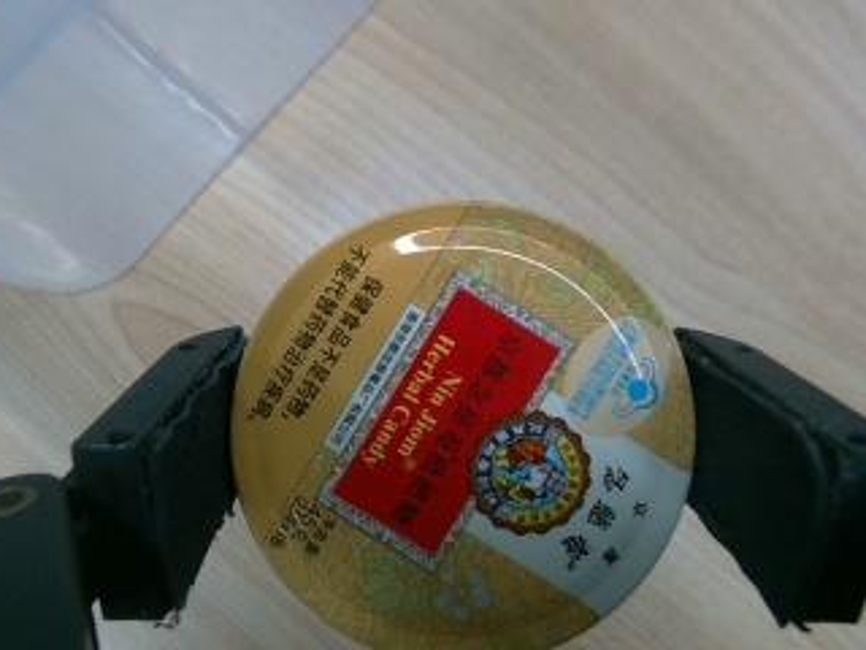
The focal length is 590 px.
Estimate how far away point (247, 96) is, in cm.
18.1
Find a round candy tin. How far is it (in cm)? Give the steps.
Pixel: (464, 434)
Edge pixels: (234, 425), (691, 425)
Size in the image = 691 − 234 = 457 px
Physical size ≈ 6.4 cm
Distance from the camera = focal length × physical size ÷ size in the image = 590 × 6.4 ÷ 457 = 8.3 cm
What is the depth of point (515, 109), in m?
0.185
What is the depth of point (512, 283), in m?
0.081
